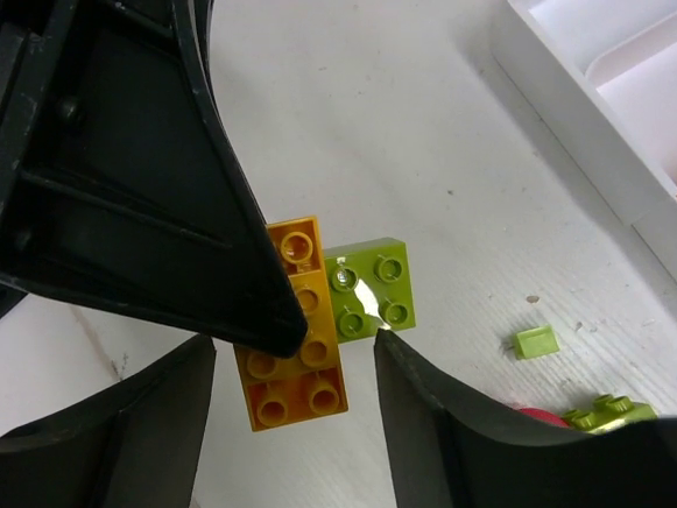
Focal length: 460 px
Query: To look directly at the green brick at (536, 343), should a person facing the camera head-on turn left or right?
A: left
B: right
Result: A
Query: If the green brick at (536, 343) is the target, which direction of camera turn would correct the aim, right or left?
A: right
B: left
Result: A
Query: If the two vertical halves of the frame changed places, would the green lego at (612, 413) be found to the right of the centre line?
A: no
B: yes
Result: A
